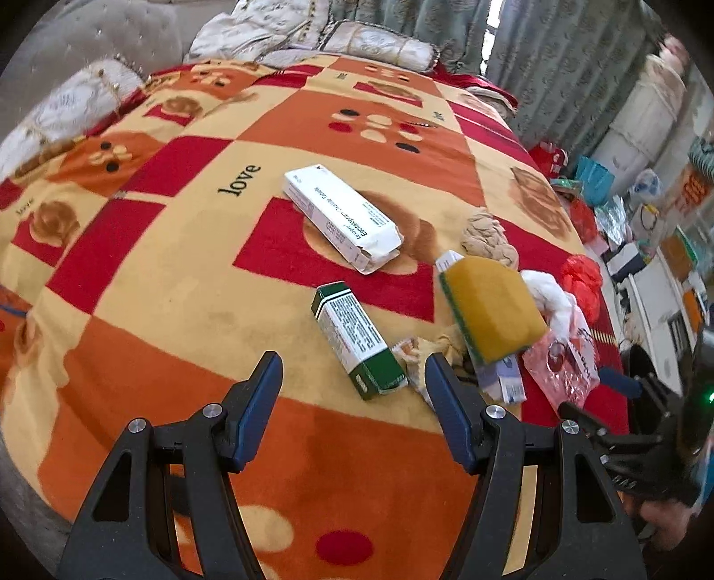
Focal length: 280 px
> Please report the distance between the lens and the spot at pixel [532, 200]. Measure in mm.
366 millimetres.
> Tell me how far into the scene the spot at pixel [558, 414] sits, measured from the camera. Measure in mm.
163 millimetres.
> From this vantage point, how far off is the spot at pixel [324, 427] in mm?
149 millimetres.
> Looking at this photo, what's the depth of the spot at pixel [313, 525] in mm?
114 millimetres.
